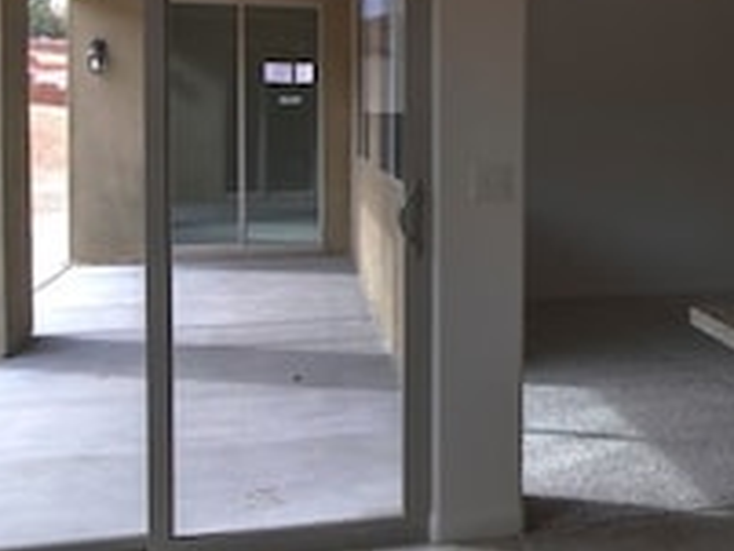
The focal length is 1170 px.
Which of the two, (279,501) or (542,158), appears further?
(542,158)

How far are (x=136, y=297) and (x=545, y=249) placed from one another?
436 cm

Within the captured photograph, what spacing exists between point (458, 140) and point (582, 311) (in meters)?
4.30

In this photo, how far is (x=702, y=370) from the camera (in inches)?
227

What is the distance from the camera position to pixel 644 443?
4.60 m

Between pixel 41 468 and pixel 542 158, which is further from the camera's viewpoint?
pixel 542 158

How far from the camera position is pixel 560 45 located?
7.89m

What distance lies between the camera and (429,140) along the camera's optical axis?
3546mm

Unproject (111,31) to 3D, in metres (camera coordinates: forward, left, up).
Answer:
(4.30, 0.85, 0.85)

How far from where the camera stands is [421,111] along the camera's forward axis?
3.55m

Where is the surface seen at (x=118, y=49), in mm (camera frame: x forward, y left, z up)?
(4074, 780, 747)

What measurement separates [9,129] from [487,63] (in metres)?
3.13

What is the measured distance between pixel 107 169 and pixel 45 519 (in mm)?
1879

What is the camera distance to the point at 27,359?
5.79m

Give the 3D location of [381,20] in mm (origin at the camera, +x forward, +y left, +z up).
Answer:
(3729, -53, 804)

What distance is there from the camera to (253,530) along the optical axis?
3716mm

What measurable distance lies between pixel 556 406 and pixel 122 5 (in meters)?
2.46

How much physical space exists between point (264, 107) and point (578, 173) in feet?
15.0

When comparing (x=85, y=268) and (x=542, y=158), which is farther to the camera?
(x=542, y=158)

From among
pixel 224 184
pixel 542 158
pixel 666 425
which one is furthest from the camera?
pixel 542 158

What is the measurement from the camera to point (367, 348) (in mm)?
4072

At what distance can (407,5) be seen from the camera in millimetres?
3556

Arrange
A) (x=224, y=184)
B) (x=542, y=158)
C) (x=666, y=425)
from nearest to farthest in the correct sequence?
(x=224, y=184), (x=666, y=425), (x=542, y=158)
